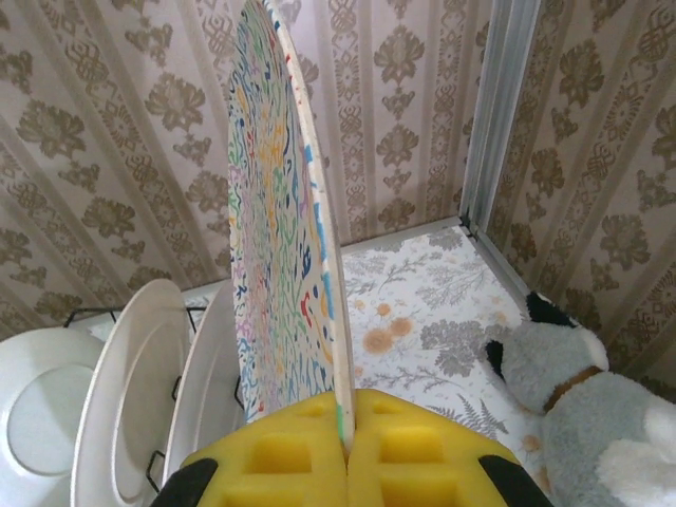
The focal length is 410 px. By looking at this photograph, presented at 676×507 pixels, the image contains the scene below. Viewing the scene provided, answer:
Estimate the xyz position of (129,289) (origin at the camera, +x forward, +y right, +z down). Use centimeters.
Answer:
(66.3, -34.2, 5.9)

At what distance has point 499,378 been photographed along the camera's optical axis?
0.529 metres

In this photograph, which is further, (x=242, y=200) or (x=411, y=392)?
(x=411, y=392)

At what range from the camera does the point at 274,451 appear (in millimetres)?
72

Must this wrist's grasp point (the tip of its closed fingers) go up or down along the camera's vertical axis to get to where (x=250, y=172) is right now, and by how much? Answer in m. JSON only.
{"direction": "up", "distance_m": 0.074}

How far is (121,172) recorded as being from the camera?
52.6 centimetres

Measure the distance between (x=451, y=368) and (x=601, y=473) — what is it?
210 mm

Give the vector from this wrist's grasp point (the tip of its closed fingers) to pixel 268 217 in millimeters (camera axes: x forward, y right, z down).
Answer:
(74, -30, -50)

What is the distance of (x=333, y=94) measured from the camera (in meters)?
0.537

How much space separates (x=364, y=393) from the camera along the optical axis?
8.8cm

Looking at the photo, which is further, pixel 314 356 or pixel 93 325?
pixel 93 325

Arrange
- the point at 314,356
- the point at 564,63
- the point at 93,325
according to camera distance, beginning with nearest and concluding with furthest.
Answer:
the point at 314,356, the point at 564,63, the point at 93,325

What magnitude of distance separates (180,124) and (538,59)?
45.3 centimetres

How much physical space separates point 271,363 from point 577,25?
482mm

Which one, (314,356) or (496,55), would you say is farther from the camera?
(496,55)

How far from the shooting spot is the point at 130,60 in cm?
44.3

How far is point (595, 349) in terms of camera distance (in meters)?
0.445

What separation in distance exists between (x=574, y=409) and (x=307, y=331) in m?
0.391

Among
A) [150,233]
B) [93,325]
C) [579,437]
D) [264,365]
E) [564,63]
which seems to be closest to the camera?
[264,365]

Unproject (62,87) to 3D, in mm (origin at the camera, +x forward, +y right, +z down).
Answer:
(440, -301, -179)

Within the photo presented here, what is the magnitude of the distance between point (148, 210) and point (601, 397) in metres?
0.588

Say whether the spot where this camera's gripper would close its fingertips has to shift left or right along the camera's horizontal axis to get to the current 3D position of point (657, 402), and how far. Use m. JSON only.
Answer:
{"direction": "right", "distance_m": 0.297}

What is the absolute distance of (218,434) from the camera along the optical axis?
394 mm

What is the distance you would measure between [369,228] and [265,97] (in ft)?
1.928

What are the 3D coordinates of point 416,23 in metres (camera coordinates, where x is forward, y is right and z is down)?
(0.505, 0.093, -0.283)

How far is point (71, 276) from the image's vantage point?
611 mm

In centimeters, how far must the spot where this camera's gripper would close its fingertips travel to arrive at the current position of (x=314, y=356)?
2.5
